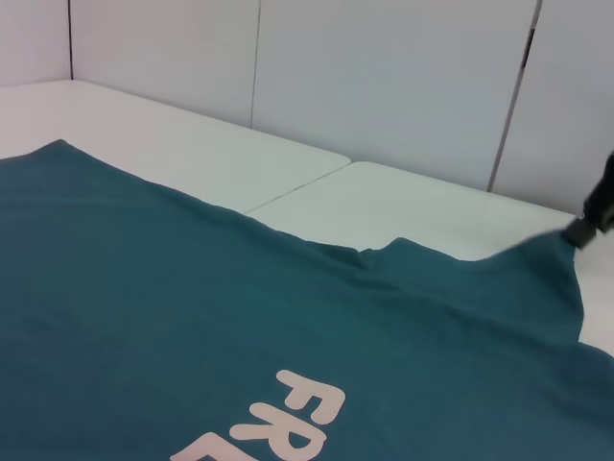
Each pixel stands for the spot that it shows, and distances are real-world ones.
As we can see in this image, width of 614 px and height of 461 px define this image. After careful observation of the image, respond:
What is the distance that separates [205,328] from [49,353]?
0.100m

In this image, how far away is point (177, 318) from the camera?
420 millimetres

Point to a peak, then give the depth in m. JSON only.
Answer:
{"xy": [566, 241], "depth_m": 0.544}

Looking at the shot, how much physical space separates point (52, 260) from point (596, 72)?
0.624 metres

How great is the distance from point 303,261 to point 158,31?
0.620 m

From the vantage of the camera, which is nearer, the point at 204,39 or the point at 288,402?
the point at 288,402

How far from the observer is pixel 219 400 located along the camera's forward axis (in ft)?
1.141

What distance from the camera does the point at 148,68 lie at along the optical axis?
1001 millimetres

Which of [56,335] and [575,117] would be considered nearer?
[56,335]

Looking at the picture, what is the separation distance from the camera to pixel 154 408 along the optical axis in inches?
13.22

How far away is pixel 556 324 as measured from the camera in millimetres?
464

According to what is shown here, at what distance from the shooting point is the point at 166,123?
0.902 metres

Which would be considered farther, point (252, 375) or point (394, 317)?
point (394, 317)

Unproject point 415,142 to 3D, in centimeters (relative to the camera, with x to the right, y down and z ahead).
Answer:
(16.2, -12.9, 82.1)

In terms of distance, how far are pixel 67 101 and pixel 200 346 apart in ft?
2.268

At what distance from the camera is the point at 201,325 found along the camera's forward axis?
16.39 inches

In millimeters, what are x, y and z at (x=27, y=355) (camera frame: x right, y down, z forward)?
(-169, 75, 365)

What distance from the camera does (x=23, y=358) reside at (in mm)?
362
